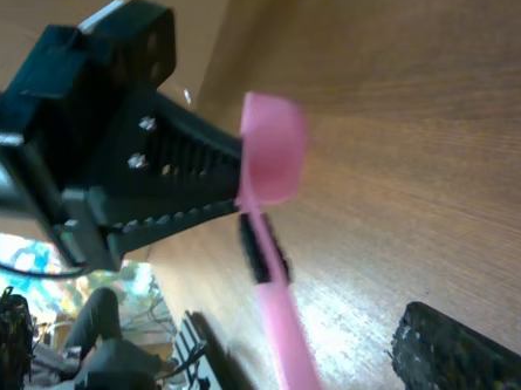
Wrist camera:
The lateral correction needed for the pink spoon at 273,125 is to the right.
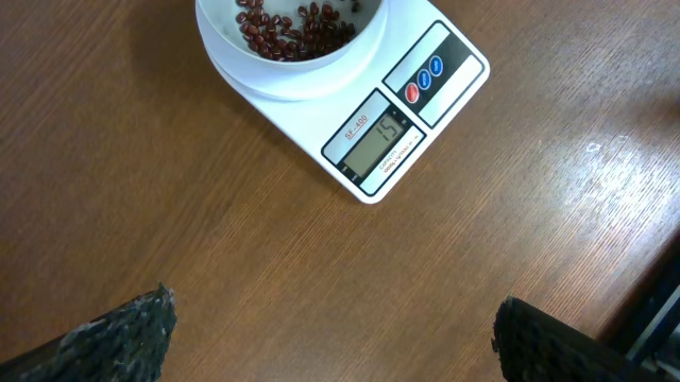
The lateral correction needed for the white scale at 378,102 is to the right.
